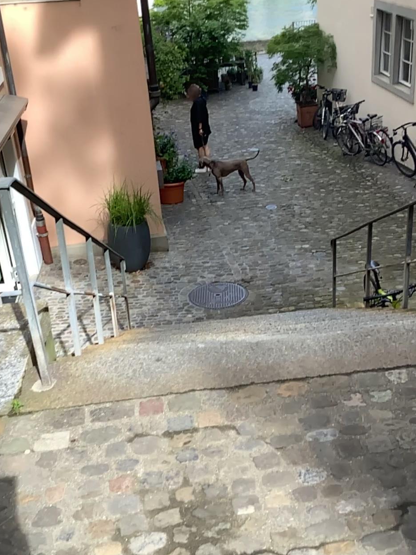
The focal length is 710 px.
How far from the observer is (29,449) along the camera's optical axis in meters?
2.62

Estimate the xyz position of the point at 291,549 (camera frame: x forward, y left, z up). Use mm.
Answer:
(2143, -252, -813)

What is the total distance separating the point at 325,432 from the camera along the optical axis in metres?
2.60

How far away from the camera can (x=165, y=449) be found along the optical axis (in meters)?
2.59

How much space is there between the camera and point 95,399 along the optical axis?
9.37ft

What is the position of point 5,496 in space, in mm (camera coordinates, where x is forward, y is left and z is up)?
(2428, 674, -729)

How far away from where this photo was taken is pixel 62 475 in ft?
8.18

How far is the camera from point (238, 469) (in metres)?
2.47

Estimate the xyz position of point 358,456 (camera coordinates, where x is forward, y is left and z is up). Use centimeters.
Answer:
(248, -53, -62)

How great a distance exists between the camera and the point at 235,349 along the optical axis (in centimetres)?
317

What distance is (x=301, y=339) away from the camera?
320 centimetres

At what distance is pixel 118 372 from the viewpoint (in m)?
3.11
